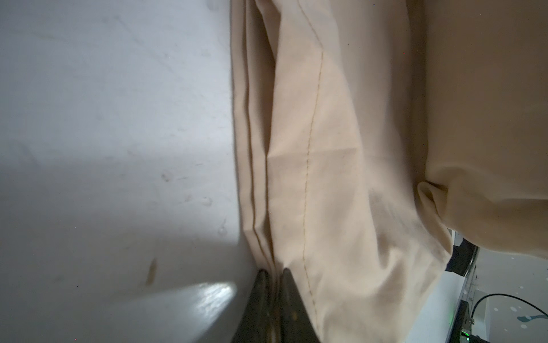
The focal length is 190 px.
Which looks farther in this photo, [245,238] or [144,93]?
[245,238]

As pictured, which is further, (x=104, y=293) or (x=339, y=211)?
(x=339, y=211)

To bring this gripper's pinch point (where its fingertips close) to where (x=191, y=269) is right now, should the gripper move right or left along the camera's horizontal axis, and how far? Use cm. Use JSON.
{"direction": "left", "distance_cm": 3.2}

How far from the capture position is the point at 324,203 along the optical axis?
100 millimetres

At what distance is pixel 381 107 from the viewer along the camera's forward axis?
0.155 meters

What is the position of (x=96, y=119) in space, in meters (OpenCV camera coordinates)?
(-0.055, -0.014, 0.060)

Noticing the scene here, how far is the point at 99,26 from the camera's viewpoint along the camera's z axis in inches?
2.42

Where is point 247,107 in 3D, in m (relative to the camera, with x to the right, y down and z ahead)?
(-0.012, -0.026, 0.090)

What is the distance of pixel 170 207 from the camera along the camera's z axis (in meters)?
0.073

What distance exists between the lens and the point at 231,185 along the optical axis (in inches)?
3.50

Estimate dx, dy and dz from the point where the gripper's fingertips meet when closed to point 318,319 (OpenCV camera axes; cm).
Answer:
(2.5, 2.5, 0.8)

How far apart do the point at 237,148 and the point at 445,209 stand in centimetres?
19.4

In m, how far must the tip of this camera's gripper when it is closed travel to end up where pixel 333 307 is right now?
0.042

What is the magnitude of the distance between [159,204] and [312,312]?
3.54 inches

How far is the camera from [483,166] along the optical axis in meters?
0.137

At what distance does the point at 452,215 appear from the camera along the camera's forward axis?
6.57 inches

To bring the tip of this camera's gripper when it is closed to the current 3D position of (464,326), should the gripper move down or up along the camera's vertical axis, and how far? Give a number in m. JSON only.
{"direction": "down", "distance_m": 0.230}

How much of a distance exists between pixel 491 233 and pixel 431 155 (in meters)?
0.069

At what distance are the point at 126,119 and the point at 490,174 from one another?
0.706 feet

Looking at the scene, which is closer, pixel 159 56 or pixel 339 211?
pixel 159 56

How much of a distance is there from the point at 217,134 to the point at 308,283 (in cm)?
8.4

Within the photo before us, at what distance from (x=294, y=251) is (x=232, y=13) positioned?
0.109m

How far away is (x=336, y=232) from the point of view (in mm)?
104

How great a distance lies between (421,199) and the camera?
184 mm

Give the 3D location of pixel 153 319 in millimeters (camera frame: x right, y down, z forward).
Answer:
(-43, 51, 69)
